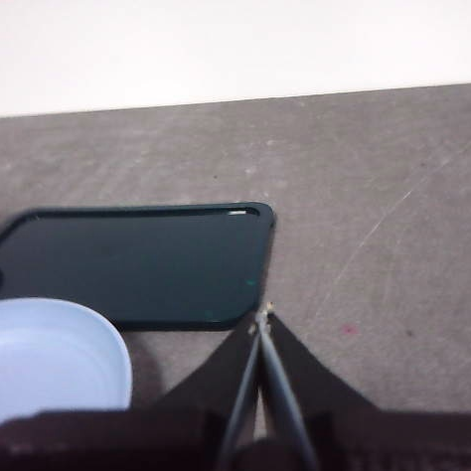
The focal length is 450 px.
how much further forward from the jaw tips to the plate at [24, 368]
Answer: Around 13.7 centimetres
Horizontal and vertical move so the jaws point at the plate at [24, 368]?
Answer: Left by 15.3 centimetres, down by 11.2 centimetres
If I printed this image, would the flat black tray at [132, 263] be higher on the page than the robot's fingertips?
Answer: Yes
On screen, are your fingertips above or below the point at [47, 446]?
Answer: Above
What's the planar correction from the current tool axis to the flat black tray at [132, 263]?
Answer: Left by 10.5 centimetres, down by 8.2 centimetres
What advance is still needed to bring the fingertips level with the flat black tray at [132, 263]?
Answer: Around 23.1 centimetres
